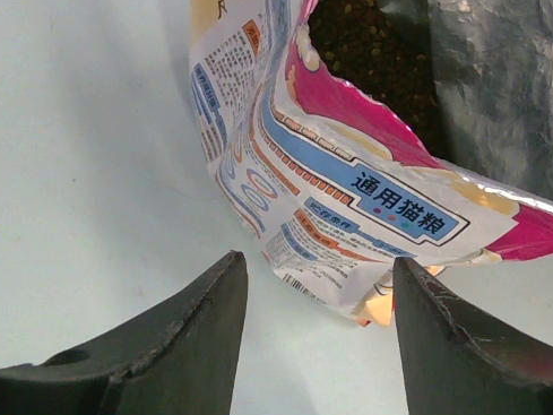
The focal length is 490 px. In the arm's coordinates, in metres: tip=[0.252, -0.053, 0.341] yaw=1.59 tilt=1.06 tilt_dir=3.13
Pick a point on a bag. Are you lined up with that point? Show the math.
Bag: at (383, 195)
Going straight down, the gripper lands at: (298, 281)
Error right in the picture ≈ 0.037 m
Error up in the picture ≈ 0.037 m
Picture right, in the arm's axes = (cos(yaw), sin(yaw)) = (cos(1.59), sin(1.59)) = (-0.019, 1.000)
Picture up, in the arm's axes = (-sin(yaw), cos(yaw)) = (-1.000, -0.019)
Move = error right × picture right + error up × picture up = 0.037 × (-0.019, 1.000) + 0.037 × (-1.000, -0.019) = (-0.038, 0.036) m
New position = tip + move = (0.252, -0.053) + (-0.038, 0.036) = (0.214, -0.017) m
Distance to move = √((-0.038)² + 0.036²) = 0.052 m
Lined up (within 0.02 m)? 0.052 ≥ 0.02, so no
